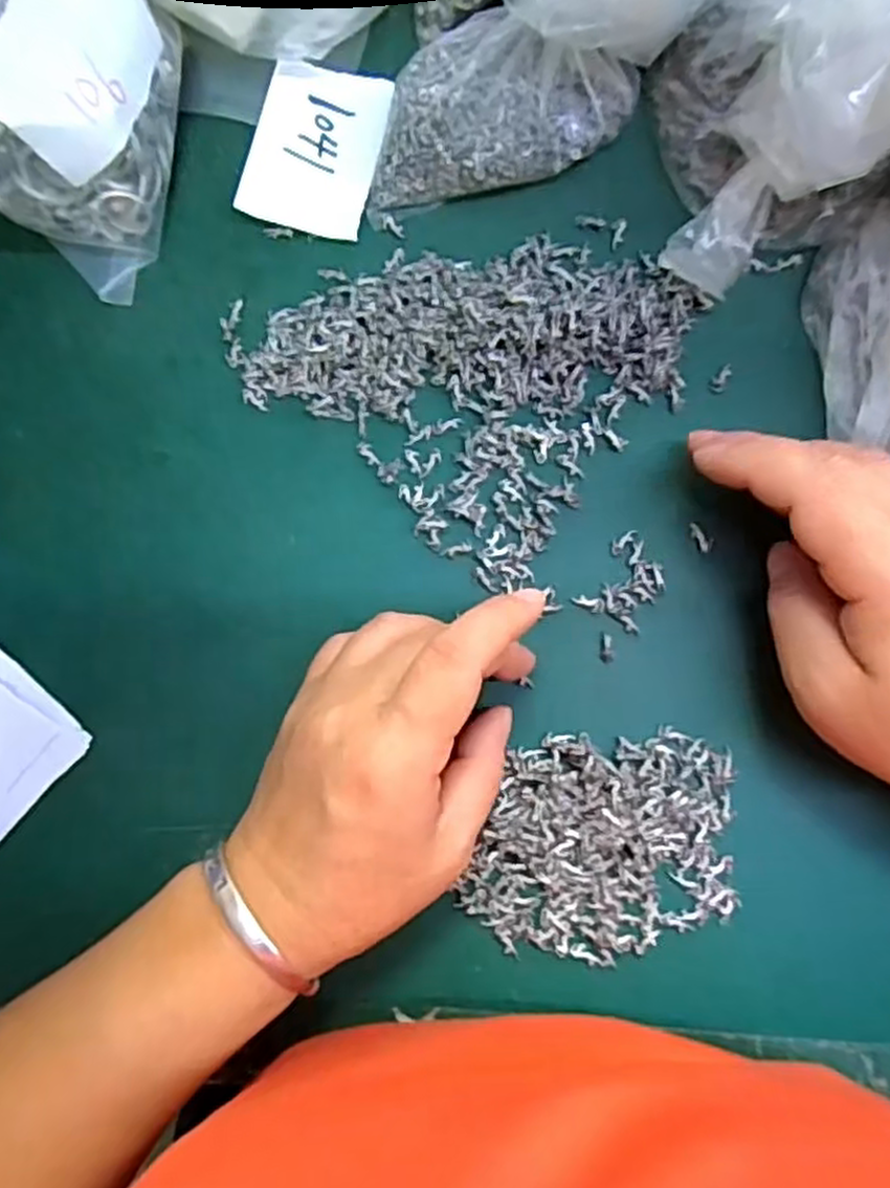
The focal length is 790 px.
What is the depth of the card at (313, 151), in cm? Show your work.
Endpoints: (335, 71), (292, 230)
Real size ≈ 6.6 cm
Apparent size = sqrt((335 - 292)^2 + (230 - 71)^2) = 165 px
Depth = focal length * real size / apparent size = 790 * 6.6 / 165 = 31.6 cm
